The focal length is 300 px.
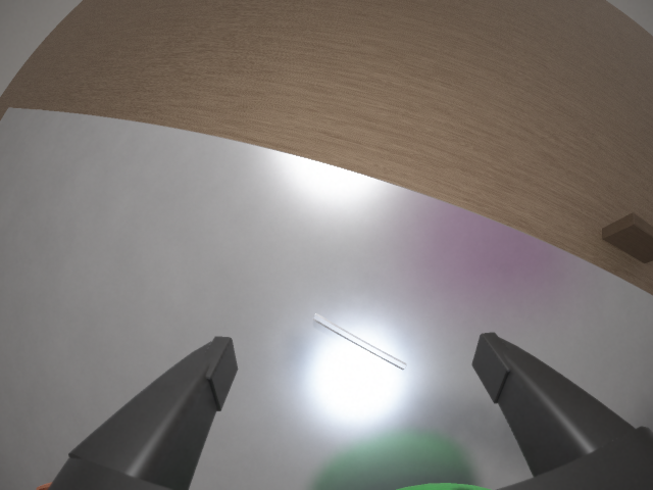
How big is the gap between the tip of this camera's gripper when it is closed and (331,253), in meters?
0.122

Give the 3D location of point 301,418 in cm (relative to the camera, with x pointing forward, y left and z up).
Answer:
(19.0, 1.8, -12.4)

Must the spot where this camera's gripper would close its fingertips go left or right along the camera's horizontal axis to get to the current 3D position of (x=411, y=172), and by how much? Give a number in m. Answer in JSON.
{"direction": "right", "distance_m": 0.290}

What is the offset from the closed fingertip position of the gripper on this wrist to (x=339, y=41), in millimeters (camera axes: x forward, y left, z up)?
(1132, -50, 1038)

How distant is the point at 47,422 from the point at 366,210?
40.9 centimetres

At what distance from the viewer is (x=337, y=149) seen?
3.468 feet

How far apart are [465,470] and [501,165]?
3.695 ft

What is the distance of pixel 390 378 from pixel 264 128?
110.4 centimetres

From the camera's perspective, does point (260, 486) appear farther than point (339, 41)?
No

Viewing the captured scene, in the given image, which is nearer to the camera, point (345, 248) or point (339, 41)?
point (345, 248)

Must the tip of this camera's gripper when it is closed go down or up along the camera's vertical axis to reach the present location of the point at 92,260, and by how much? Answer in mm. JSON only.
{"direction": "up", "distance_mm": 26}

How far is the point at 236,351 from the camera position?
205 millimetres

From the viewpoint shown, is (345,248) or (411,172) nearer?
(345,248)

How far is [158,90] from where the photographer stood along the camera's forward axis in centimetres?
123.5

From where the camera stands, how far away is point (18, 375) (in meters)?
0.201

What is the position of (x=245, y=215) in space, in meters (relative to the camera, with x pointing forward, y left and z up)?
(0.233, 0.065, 0.023)

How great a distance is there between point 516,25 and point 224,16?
1.842 metres

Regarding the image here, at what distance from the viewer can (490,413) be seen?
0.590 feet

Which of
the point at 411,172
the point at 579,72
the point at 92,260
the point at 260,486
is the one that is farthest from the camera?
the point at 579,72

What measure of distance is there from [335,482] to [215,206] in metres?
0.238

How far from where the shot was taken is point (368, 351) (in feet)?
0.649

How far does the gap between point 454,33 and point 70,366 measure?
6.210 ft

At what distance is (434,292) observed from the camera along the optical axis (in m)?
0.209

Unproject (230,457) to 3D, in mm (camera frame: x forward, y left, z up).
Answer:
(182, 74, -163)

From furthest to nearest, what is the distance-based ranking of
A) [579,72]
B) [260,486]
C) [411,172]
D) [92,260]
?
[579,72], [411,172], [92,260], [260,486]

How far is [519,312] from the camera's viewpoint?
0.199m

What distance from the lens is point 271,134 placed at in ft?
3.589
